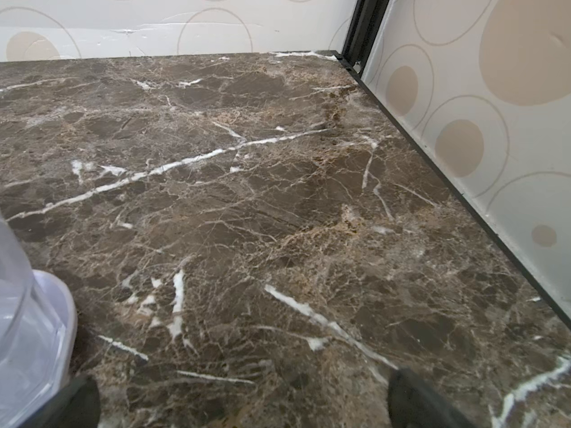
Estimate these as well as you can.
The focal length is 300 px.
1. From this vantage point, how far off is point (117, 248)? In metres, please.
0.185 metres.
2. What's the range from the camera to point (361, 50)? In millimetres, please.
460 millimetres.
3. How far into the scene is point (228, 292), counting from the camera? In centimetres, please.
18.2 centimetres.
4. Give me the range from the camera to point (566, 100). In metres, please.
0.270 metres.
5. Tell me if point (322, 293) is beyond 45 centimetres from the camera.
No.
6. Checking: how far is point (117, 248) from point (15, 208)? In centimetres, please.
8.1 centimetres.
